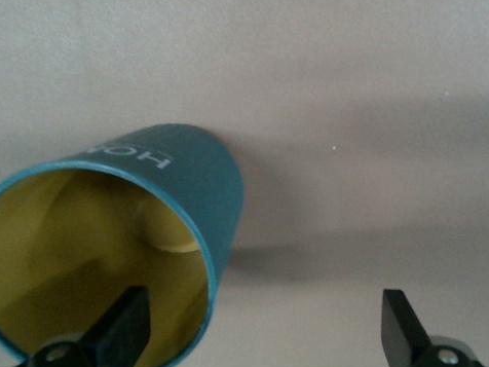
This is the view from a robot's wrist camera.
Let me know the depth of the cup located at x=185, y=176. The cup located at x=185, y=176 sits about 5.6 inches away.
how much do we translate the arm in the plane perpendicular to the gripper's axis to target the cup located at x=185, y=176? It needs 1.1 inches to the left and 2.1 inches up.
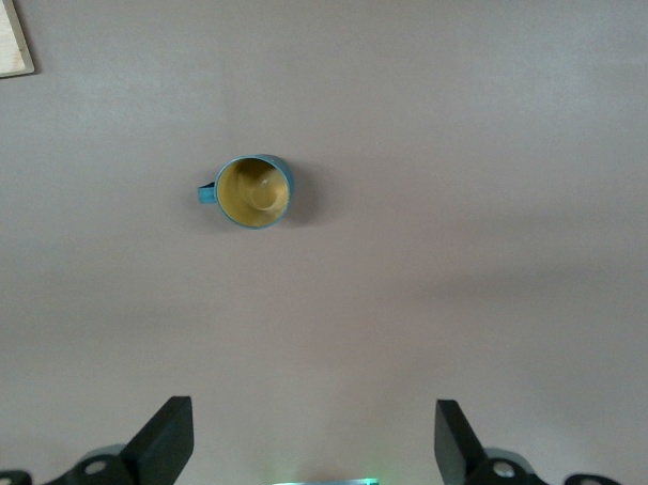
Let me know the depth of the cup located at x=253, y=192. The cup located at x=253, y=192 sits about 21.5 inches away.
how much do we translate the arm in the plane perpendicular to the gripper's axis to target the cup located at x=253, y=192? It needs 4.1 inches to the left and 4.0 inches up.
